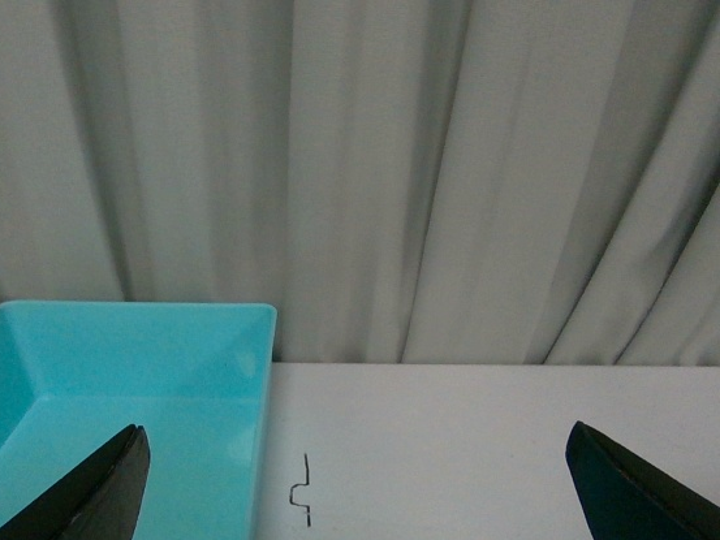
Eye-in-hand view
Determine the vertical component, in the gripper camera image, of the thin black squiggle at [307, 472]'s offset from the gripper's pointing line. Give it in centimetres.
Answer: down: 25.2
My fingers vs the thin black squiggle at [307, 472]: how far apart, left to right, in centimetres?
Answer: left: 0.4
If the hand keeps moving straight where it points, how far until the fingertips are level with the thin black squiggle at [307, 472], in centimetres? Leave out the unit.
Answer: 22.9
